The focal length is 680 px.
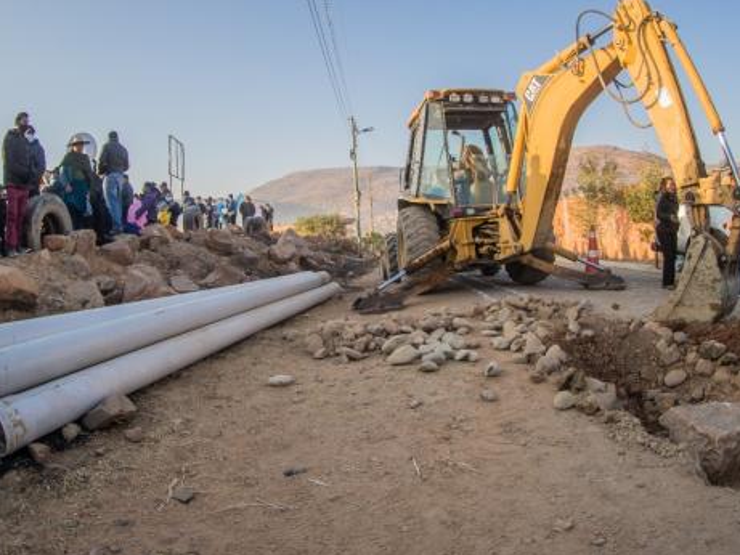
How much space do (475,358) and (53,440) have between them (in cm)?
276

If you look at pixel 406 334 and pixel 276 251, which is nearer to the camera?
pixel 406 334

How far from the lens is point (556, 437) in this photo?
3606 millimetres

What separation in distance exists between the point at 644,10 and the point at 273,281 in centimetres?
461

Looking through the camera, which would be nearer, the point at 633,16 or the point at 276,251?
the point at 633,16

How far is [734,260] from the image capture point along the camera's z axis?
16.7ft

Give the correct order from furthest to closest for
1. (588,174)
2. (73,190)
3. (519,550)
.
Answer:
(588,174) > (73,190) > (519,550)

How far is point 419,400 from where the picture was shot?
165 inches

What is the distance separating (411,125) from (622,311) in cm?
472

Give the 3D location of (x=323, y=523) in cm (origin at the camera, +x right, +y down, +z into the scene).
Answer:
(-20, 107, 295)

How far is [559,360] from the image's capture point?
445 centimetres

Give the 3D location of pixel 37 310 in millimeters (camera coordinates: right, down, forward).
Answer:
(-2670, 264, 5418)

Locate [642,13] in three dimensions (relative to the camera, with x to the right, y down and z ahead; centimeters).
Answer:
(255, -247, 629)

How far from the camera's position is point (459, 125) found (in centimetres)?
950

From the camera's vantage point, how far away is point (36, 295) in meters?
5.40

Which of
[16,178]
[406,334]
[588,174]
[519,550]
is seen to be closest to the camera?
[519,550]

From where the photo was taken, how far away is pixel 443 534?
2.80 m

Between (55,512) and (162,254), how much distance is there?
6.50 meters

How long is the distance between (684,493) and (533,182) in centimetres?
548

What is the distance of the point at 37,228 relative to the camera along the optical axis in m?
7.60

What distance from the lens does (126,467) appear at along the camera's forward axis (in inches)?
136

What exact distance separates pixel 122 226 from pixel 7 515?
8.01 m

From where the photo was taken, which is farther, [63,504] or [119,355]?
[119,355]
